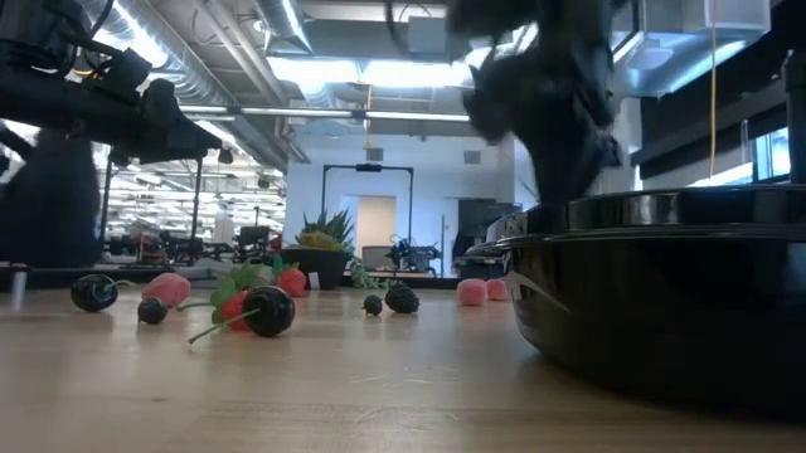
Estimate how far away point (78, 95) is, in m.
0.422
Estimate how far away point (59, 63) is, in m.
0.429
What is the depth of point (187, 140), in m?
0.486
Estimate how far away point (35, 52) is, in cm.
40.6
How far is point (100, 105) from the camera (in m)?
0.434
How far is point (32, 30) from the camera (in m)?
0.398
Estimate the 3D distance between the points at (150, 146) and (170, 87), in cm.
12.8
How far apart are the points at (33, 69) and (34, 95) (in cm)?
2.8
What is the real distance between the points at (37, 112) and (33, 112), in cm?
0.3
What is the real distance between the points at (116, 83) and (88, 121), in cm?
5.3
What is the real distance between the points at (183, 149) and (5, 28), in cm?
18.3
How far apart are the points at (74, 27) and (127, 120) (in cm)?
10.2
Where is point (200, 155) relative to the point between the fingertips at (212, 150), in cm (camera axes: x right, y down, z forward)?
-2.0, 0.5, 1.0
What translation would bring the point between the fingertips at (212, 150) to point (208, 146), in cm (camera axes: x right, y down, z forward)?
1.1, 0.2, -3.4
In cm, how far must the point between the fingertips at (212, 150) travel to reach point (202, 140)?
4.2
